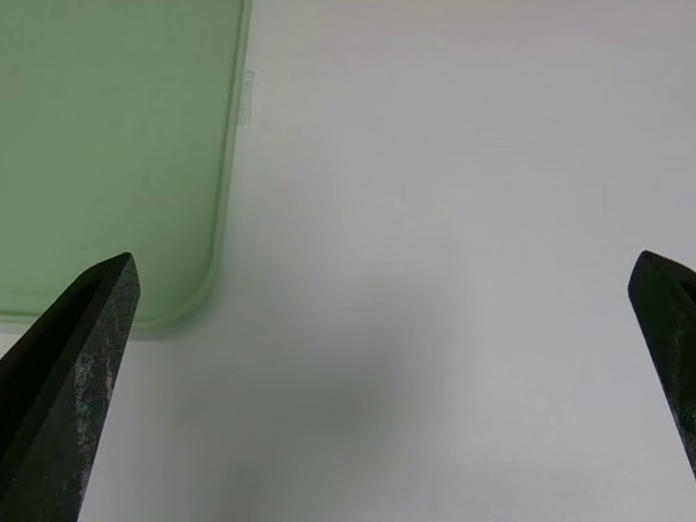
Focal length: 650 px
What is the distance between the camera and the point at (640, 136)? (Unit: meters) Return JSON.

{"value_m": 0.31}

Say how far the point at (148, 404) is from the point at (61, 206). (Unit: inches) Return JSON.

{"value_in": 4}

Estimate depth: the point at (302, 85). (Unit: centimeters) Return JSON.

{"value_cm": 33}

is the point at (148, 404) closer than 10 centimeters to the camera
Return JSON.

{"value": false}

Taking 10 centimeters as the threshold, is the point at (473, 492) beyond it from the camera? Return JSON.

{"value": true}

